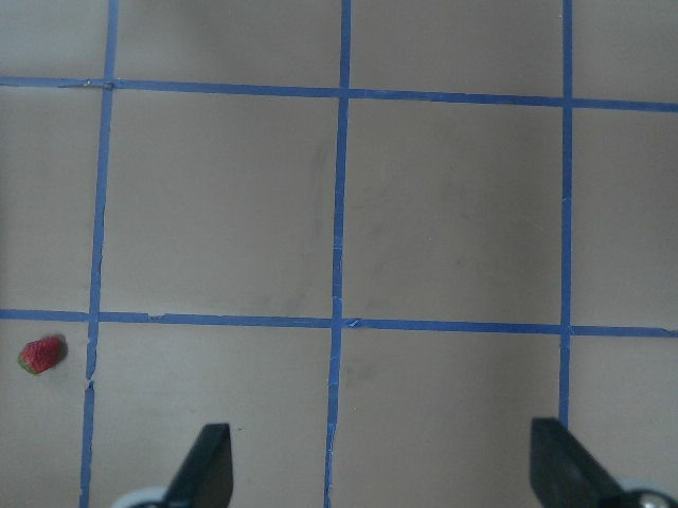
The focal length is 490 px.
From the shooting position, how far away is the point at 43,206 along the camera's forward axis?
49.4 cm

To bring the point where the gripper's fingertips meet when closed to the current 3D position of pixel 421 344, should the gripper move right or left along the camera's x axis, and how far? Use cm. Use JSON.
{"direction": "right", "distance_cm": 7.0}

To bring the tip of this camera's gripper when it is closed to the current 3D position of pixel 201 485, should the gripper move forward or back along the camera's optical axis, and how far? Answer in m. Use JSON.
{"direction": "back", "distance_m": 0.044}

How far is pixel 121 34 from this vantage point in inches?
19.80

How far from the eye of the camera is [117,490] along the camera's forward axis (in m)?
0.49

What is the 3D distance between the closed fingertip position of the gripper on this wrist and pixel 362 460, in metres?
0.37

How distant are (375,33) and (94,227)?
34.9 cm

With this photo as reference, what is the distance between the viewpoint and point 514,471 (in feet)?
1.64

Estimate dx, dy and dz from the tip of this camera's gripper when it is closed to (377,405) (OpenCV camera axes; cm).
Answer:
(2.5, 9.5, 33.7)

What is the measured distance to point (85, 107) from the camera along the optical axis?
1.637 feet

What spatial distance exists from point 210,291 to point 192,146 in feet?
0.49

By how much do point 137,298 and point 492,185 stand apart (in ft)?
1.24

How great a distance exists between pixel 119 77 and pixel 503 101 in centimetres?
39.6

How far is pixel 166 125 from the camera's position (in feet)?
1.64

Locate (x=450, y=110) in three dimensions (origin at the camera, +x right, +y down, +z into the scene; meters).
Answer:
(0.114, -0.150, 0.510)

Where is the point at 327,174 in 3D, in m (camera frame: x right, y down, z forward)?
(-0.013, -0.083, 0.504)

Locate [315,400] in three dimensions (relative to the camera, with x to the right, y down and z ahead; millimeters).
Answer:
(-26, 147, 496)

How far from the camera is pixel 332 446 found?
1.625ft

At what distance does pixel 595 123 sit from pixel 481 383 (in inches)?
11.68

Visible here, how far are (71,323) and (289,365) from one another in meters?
0.22

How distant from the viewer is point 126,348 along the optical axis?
49.2cm

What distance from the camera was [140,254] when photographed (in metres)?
0.50
